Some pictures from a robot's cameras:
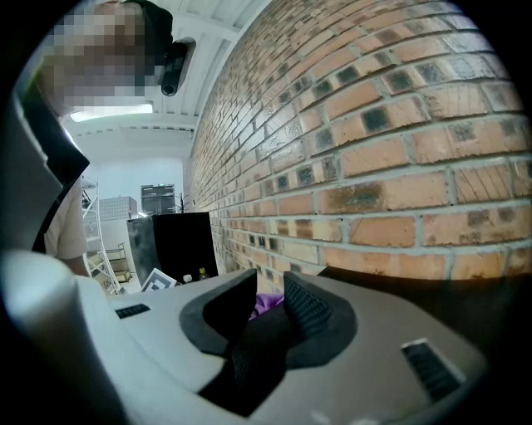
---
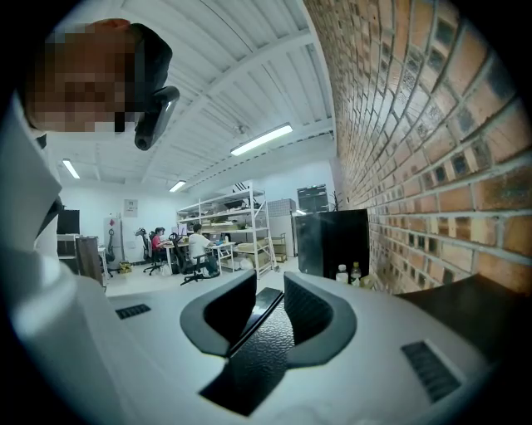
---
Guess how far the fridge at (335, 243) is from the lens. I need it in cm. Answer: 65.1
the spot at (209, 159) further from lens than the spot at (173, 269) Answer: yes
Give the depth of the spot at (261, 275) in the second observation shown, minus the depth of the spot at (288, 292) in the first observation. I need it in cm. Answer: 245.0
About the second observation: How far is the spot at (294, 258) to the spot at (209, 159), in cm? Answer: 379.0
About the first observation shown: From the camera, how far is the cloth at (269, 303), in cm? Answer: 15.1
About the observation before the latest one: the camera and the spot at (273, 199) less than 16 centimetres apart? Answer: no
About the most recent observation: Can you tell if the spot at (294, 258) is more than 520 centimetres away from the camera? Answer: no
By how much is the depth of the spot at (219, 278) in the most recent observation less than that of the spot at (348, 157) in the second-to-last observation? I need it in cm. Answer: 11.4
